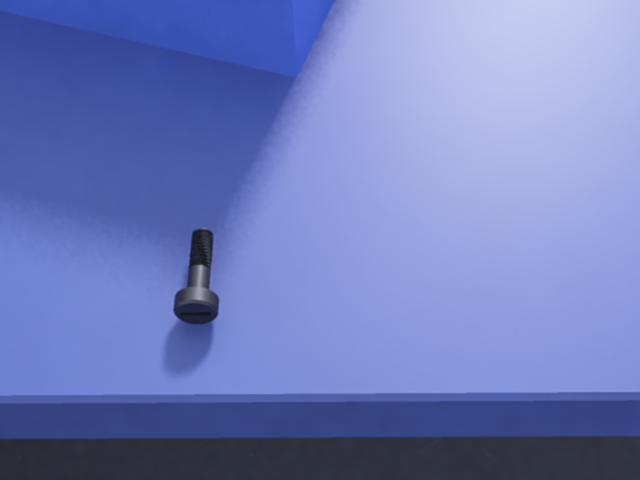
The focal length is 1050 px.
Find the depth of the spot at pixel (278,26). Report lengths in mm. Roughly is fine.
411
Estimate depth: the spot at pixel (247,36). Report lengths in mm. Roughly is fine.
421
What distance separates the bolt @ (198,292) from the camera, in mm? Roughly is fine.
350
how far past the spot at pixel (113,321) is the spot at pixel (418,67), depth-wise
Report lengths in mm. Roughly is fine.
70
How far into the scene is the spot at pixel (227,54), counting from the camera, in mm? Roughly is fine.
433
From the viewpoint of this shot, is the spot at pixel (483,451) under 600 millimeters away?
no
